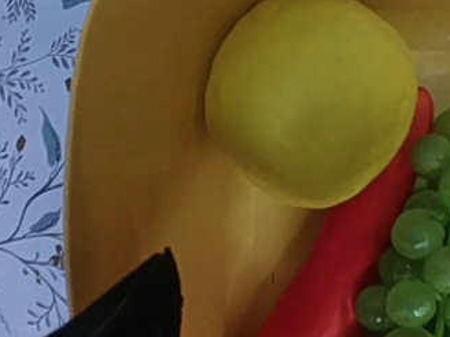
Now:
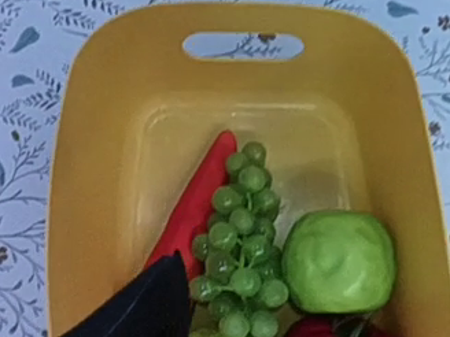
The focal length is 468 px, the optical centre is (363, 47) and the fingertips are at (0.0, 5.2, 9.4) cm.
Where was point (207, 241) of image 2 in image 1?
[386, 312]
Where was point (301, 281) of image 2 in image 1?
out of view
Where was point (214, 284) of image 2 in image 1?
out of view
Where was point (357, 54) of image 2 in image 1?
out of view
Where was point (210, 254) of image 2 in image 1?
[391, 331]
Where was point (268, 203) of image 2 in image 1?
out of view
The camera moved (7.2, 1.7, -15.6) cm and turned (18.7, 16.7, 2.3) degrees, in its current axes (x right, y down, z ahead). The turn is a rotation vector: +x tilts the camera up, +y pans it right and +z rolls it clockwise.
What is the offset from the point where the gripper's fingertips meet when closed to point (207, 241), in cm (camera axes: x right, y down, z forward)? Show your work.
Match in image 1: (386, 312)
Lens distortion: noticeable, but triangulation still works here
Without the rotation = (386, 312) rotated by (-18.7, -16.7, -2.3) degrees = (250, 587)
Shift in y = 587 - 241 = 346 px
Pixels from centre = 587 - 47 = 540 px
Depth = (focal length * move down - pixels from centre * move ahead) / shift = (468 * 1.7 - 540 * (-15.6)) / 346 = (795.6 - (-8424)) / 346 = 9219.6 / 346 = 26.6 cm
Right of the camera ≈ -9.8 cm
Down from the camera ≈ 12.2 cm
Offset = (right, down, depth) - fingertips = (-9.8, 12.2, 26.6) - (0.0, 5.2, 9.4) = (-9.8, 7.0, 17.2) cm
Between the fingers? no
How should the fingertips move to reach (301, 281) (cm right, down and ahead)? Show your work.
Match in image 1: out of view, so can't triangulate
Depth ≈ 25.4 cm
Right of the camera ≈ -3.7 cm
Down from the camera ≈ 14.0 cm
Offset = (right, down, depth) - fingertips = (-3.7, 14.0, 25.4) - (0.0, 5.2, 9.4) = (-3.7, 8.8, 16.0) cm
Between the fingers? no
